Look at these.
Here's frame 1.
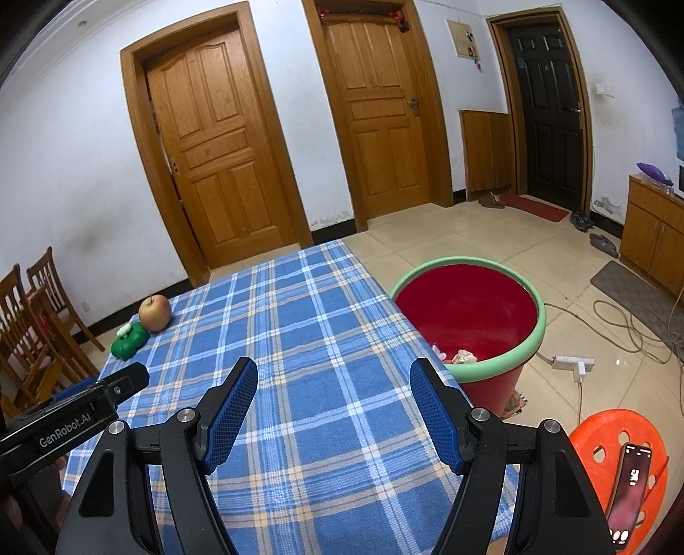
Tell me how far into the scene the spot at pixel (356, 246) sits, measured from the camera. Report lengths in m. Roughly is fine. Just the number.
1.8
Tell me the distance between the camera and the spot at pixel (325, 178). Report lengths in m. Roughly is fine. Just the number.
1.8
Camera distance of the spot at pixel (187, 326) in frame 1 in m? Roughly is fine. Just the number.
0.4
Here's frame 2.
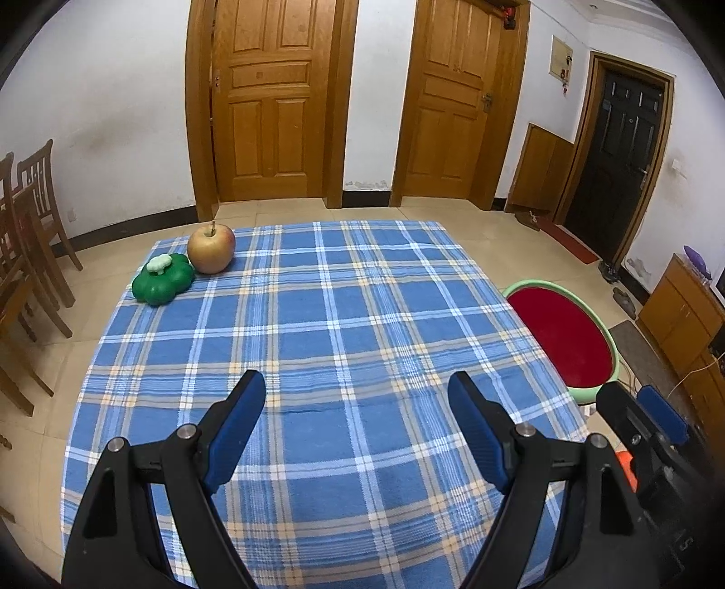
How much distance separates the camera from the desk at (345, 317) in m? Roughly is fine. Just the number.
0.3
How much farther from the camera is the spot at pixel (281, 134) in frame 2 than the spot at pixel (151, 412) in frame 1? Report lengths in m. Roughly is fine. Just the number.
1.3
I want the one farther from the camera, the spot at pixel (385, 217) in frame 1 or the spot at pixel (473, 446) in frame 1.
spot at pixel (385, 217) in frame 1
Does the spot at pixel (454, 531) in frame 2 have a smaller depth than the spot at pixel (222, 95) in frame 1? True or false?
true
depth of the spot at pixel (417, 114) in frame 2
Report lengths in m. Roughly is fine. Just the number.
1.7
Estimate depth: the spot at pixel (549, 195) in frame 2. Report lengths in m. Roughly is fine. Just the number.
2.2
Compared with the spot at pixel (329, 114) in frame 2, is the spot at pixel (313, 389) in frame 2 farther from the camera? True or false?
false
